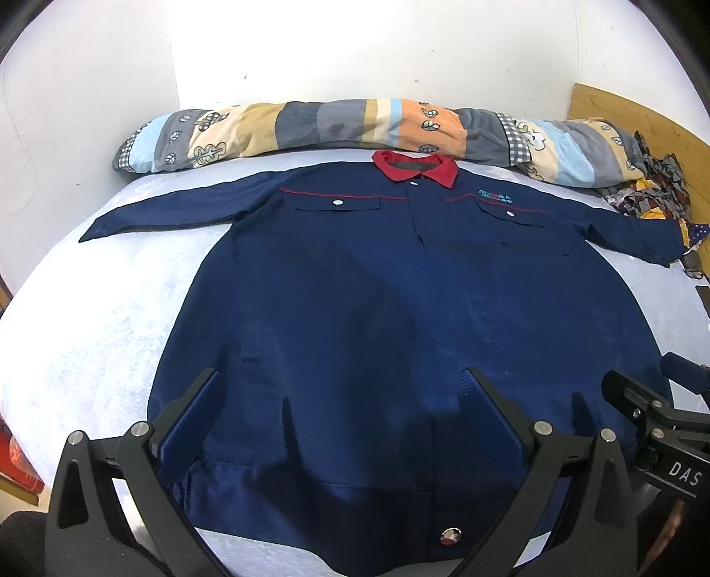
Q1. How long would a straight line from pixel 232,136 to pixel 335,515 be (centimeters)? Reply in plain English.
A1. 75.9 centimeters or so.

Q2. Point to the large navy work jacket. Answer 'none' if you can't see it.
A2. 377,289

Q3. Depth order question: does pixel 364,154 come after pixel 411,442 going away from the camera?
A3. yes

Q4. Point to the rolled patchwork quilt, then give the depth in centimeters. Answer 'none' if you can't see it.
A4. 333,129, 56.7 centimeters

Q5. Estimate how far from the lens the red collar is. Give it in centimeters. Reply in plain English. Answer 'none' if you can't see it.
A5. Close to 46.3 centimeters.

